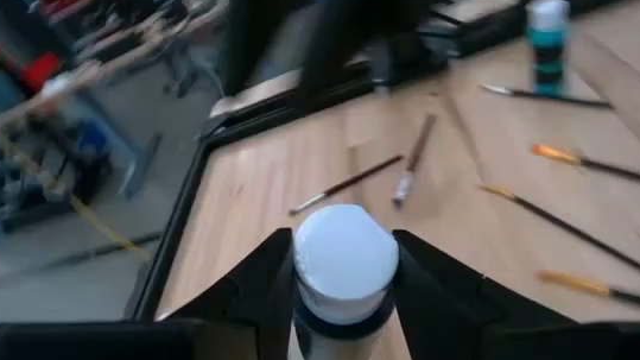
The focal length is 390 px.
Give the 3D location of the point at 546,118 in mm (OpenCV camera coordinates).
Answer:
(242, -66, 416)

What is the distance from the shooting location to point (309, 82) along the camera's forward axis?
0.461 feet

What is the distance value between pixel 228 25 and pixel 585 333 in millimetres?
158

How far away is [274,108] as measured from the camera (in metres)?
0.663

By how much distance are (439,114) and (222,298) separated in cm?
46.8

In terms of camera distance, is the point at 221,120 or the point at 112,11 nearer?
the point at 221,120

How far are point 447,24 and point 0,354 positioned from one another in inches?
26.00

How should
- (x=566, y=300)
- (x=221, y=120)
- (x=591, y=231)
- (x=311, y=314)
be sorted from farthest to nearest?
(x=221, y=120), (x=591, y=231), (x=566, y=300), (x=311, y=314)

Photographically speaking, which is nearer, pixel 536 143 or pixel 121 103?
pixel 536 143

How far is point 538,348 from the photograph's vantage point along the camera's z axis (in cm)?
4.7

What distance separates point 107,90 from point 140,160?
7.999 ft

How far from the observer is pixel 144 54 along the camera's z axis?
186.4 centimetres

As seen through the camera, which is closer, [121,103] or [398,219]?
[398,219]

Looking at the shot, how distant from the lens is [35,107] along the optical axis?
2.027 meters

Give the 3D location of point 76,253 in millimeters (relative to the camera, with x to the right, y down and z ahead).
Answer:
(-1476, 446, 2262)

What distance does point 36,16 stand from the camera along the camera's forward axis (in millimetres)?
3857

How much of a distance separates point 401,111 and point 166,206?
6.605 feet

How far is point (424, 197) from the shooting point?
0.406 meters

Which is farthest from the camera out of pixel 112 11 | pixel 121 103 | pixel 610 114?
pixel 121 103

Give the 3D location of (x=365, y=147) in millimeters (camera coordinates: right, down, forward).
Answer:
(58, -42, 504)

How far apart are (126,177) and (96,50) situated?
94.1 centimetres

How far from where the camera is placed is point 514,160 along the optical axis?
0.392 m

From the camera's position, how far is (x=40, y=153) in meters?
2.417
